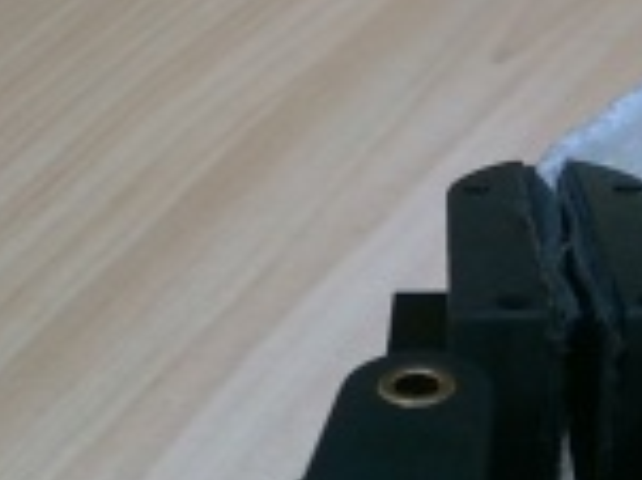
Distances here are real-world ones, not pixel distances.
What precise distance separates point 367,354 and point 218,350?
0.115 feet

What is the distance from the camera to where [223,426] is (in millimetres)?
207

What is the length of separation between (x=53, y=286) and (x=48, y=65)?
3.04 inches

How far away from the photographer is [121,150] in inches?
10.22

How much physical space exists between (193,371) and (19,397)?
41 mm

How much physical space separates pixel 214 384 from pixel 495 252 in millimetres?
130

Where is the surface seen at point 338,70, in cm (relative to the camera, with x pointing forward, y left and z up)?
(25.8, -0.6, 4.7)

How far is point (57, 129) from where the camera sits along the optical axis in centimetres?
26.9

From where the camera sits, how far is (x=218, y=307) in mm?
225

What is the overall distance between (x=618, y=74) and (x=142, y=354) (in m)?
0.138

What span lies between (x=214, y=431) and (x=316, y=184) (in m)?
0.067

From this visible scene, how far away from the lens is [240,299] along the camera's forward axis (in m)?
0.225

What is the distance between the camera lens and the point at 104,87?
27.4cm

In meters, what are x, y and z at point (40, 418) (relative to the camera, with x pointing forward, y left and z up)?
(0.220, 0.062, -0.040)

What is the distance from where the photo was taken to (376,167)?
0.777ft

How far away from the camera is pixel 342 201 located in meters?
0.233

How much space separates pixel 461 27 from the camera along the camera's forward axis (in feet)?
0.842

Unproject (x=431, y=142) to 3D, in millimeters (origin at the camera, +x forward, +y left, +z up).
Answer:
(237, -29, 25)
